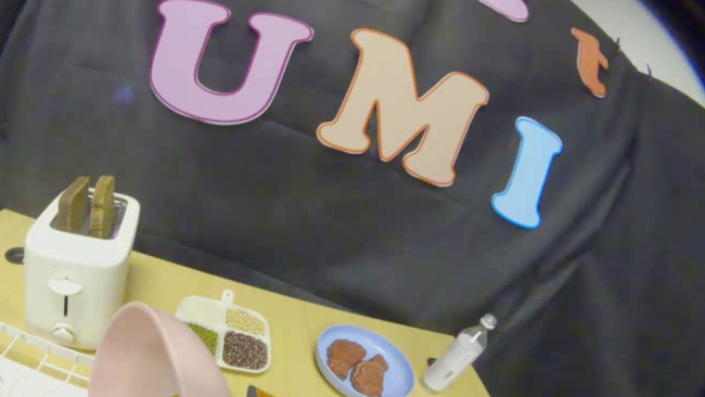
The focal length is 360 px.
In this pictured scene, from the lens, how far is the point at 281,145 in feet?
2.414

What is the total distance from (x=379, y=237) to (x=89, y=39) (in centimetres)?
83.8

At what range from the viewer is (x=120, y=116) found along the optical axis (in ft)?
2.057

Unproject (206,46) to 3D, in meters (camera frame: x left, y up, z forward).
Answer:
(0.269, 0.383, 0.645)

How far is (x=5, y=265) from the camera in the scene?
14.78 inches

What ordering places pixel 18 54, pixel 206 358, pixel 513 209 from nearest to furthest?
1. pixel 206 358
2. pixel 18 54
3. pixel 513 209

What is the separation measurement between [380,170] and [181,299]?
20.26 inches

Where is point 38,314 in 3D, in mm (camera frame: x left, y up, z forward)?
(370, -151, 280)

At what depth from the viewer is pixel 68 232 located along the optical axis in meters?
0.328

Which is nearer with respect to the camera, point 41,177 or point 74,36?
point 74,36

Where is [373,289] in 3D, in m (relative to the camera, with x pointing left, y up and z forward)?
(-0.060, -0.251, 0.862)

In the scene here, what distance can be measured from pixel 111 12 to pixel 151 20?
0.325ft

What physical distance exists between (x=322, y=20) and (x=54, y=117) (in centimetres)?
64.0

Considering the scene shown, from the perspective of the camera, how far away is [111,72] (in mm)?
590

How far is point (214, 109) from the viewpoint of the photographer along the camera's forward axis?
0.683m

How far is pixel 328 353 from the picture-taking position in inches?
21.90

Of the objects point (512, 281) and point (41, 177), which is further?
point (512, 281)

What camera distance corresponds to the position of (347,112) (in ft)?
2.446

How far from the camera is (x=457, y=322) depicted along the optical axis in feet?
3.018

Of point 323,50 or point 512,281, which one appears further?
point 512,281

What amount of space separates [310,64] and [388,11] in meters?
0.250

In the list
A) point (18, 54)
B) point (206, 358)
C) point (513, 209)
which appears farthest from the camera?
point (513, 209)

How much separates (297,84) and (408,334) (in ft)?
2.243
